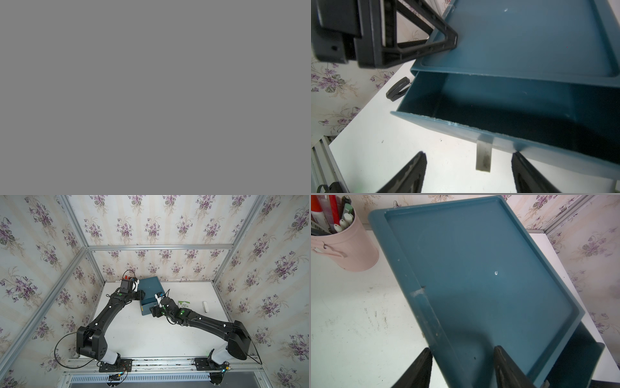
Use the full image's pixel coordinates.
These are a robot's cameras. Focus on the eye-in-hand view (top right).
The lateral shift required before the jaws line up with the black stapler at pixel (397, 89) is 24.9cm to the left.
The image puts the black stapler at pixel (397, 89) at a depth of 39.2cm.
